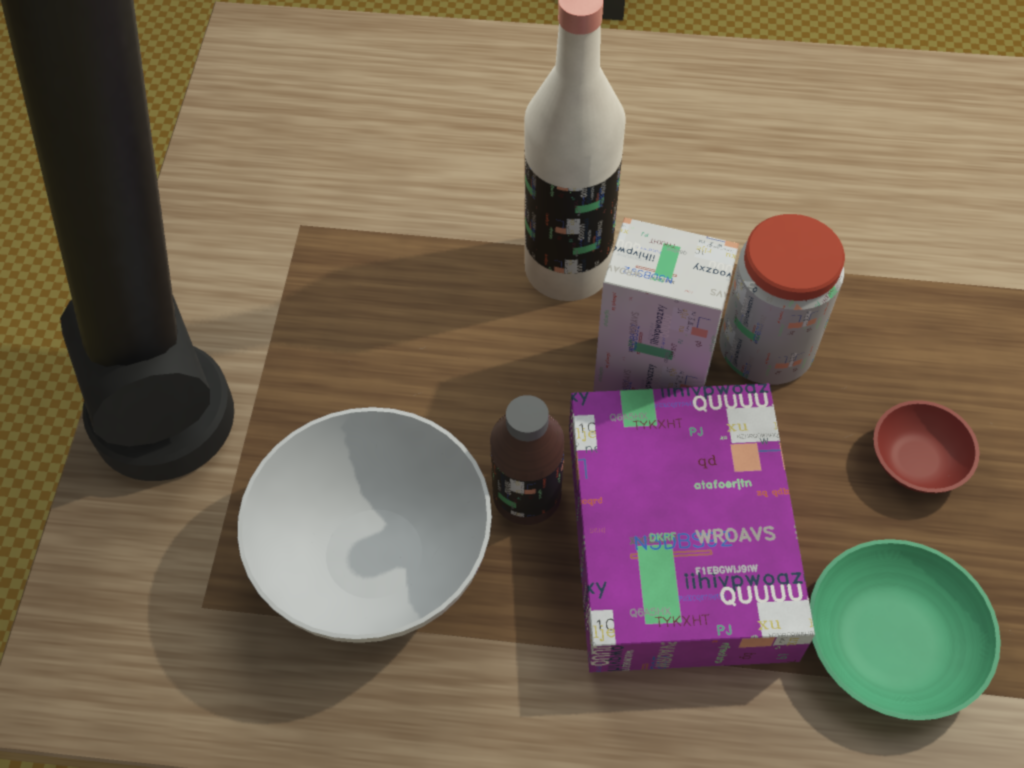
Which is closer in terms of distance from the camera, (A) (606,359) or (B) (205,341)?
(A) (606,359)

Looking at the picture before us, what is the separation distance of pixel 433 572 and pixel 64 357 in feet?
3.742

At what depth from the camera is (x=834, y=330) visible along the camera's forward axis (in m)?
1.067

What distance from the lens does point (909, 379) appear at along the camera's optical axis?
104.1cm

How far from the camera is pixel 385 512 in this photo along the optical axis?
0.979 metres

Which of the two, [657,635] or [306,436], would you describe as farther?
[306,436]

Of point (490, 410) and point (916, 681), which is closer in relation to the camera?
point (916, 681)

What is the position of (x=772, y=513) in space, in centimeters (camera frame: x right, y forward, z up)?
(19.0, 91.5, -9.4)

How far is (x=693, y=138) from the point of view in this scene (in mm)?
1179

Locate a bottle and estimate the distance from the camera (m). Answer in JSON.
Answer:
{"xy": [527, 462], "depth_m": 0.896}

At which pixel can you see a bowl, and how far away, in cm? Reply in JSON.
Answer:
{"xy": [926, 446], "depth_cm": 100.4}

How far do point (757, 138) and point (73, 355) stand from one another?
0.644 metres

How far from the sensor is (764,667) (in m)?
0.916

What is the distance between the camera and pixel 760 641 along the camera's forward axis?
0.875 m

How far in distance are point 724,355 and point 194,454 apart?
437 millimetres

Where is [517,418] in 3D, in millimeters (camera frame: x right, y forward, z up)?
(4, 879, -24)

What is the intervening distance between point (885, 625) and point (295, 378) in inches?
19.94

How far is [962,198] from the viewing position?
1139 millimetres

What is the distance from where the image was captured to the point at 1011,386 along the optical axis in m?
1.037
